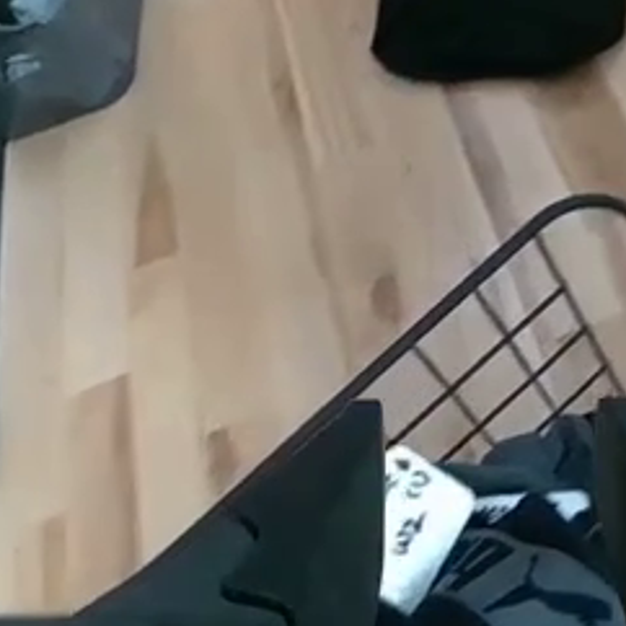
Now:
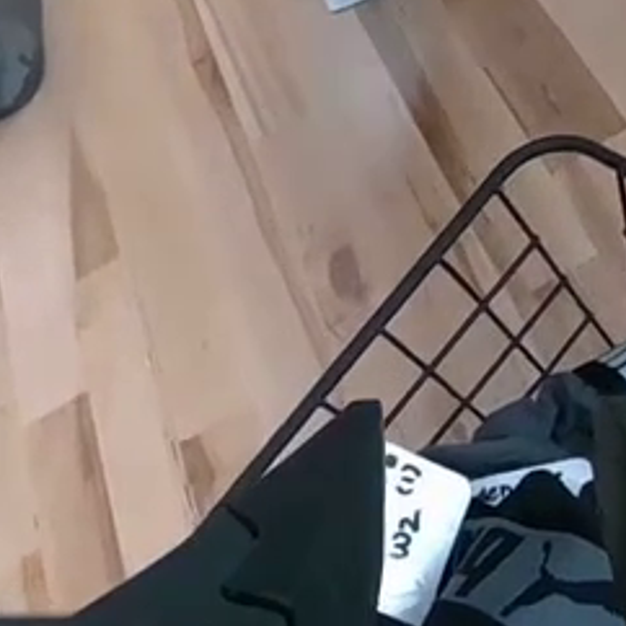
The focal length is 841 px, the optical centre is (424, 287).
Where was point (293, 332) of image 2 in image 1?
[328, 345]
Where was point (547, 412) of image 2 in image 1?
[553, 449]
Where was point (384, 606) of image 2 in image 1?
[384, 597]
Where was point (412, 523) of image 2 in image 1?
[415, 524]
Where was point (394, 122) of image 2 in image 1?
[451, 168]
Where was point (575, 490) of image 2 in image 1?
[568, 517]
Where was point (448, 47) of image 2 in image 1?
[510, 104]
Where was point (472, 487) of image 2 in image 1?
[475, 503]
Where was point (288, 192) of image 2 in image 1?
[342, 216]
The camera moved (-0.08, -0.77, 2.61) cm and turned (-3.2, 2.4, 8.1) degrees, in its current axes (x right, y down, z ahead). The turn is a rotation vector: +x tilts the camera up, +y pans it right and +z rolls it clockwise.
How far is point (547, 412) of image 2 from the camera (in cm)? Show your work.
Match in image 1: (553, 449)
Lens distortion: small
Corrected for the turn = (553, 449) rotated by (3.2, -2.4, -8.1) degrees = (534, 383)
Disparity in y = 383 − 412 = -29 px
Pixels from centre = 383 − 287 = 96 px
Depth = (focal length × move down − pixels from centre × move ahead) ÷ disparity = (841 × (-0.77) − 96 × 2.61) ÷ (-29) = (-647.57 − 250.56) ÷ (-29) = -898.13 ÷ (-29) = 31.0 cm
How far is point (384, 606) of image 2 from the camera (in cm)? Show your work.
Match in image 1: (384, 597)
Lens distortion: small
Corrected for the turn = (384, 597) rotated by (3.2, -2.4, -8.1) degrees = (390, 550)
Disparity in y = 550 − 606 = -56 px
Pixels from centre = 550 − 287 = 263 px
Depth = (focal length × move down − pixels from centre × move ahead) ÷ disparity = (841 × (-0.77) − 263 × 2.61) ÷ (-56) = (-647.57 − 686.43) ÷ (-56) = -1334 ÷ (-56) = 23.8 cm
